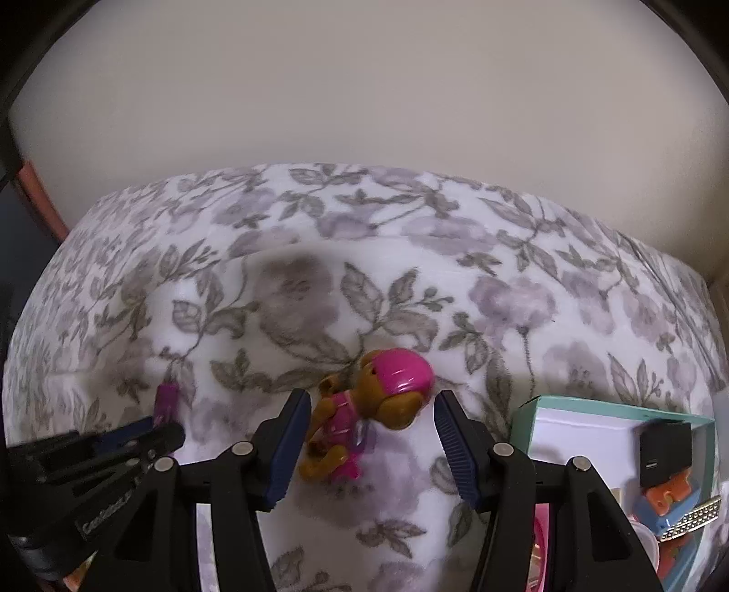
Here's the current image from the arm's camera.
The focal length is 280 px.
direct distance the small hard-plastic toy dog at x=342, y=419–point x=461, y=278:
13 centimeters
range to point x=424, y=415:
15 centimeters
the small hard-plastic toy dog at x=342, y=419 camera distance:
13 centimeters
